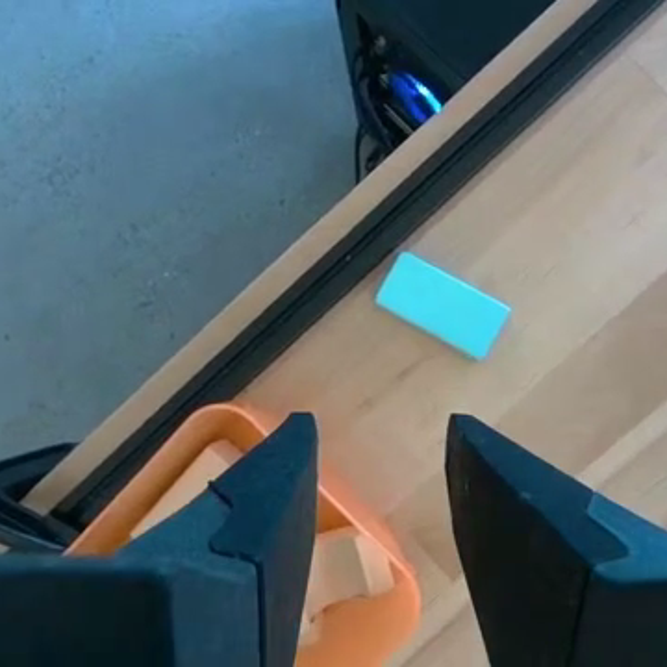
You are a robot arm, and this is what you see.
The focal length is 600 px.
Q: Checking: how far is the mint-green block from my camera right now? No need to be exact.
A: about 12 inches
